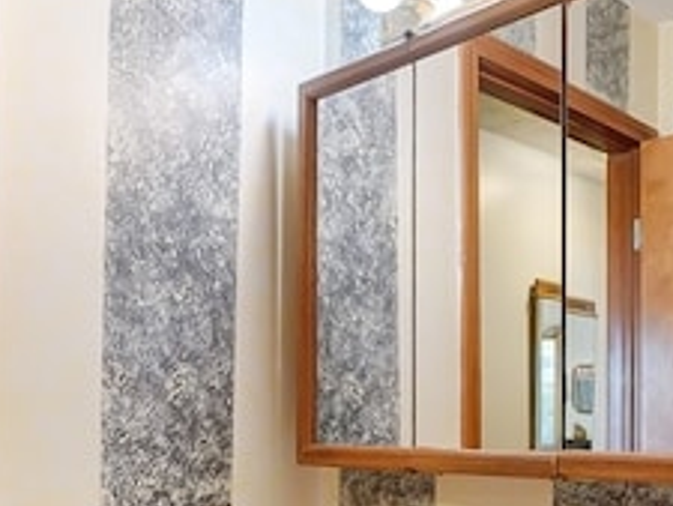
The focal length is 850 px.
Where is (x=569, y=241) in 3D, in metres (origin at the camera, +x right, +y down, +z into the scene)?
(0.33, -0.01, 1.17)

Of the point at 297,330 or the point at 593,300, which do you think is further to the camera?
the point at 297,330

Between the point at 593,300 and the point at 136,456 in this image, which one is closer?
the point at 593,300

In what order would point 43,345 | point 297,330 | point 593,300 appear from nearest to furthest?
point 593,300 → point 43,345 → point 297,330

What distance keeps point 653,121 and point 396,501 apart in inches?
29.8

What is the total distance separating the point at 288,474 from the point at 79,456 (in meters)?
0.39

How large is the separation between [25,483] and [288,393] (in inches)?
18.8

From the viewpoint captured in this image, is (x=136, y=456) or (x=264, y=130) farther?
(x=264, y=130)

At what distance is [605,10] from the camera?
117 centimetres

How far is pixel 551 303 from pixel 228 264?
61cm

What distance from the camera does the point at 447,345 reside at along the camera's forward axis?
1.34 metres

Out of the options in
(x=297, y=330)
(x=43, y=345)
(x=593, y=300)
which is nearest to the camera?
(x=593, y=300)

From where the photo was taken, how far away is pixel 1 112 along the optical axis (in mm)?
1364

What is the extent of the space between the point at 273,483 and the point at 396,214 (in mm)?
534

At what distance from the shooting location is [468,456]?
120 centimetres

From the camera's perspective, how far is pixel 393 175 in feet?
4.90

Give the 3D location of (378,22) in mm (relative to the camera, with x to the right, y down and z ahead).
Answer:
(91, -405, 1645)

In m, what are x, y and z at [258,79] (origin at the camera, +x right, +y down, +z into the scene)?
(-0.12, -0.30, 1.64)

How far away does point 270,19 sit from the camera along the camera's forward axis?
168 centimetres

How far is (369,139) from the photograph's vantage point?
1.53m

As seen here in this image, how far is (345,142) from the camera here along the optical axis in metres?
1.56

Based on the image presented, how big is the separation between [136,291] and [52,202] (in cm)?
18

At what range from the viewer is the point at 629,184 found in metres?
1.11
